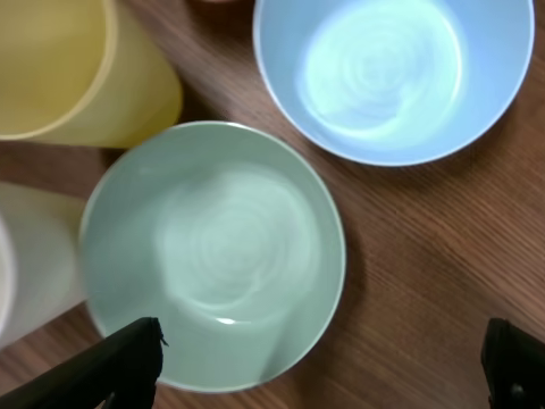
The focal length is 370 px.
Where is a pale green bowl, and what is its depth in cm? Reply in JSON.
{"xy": [216, 256], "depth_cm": 21.0}
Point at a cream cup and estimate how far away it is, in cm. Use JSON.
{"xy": [0, 278], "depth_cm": 12.7}
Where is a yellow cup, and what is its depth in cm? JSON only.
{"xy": [39, 68], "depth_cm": 17.9}
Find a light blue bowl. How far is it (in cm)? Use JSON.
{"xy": [391, 74], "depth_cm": 20.4}
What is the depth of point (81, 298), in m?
0.180
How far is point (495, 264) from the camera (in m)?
0.203
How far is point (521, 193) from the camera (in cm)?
20.3
